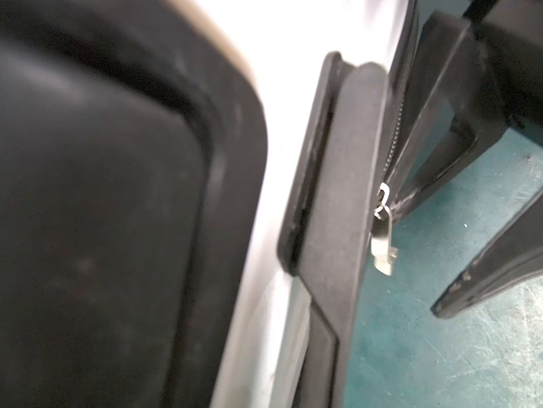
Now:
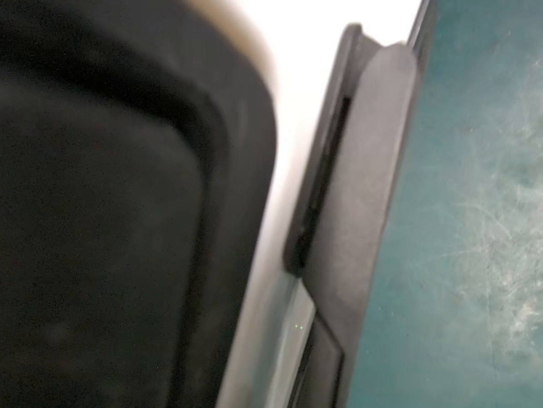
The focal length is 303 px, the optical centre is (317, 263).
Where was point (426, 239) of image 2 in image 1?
out of view
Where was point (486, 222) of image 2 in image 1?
out of view
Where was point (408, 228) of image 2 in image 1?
[458, 402]
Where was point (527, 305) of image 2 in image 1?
out of view
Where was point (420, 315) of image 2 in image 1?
out of view
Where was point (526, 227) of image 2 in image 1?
out of view
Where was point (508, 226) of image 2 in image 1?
out of view
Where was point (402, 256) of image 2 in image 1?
out of view
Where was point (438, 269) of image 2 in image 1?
out of view
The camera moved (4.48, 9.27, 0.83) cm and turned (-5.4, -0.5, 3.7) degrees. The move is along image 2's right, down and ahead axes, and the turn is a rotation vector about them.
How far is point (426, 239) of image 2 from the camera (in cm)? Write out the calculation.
Same point in image 1: out of view, so can't triangulate
Depth ≈ 22.2 cm
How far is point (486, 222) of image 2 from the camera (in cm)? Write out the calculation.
Same point in image 1: out of view, so can't triangulate
Depth ≈ 20.9 cm
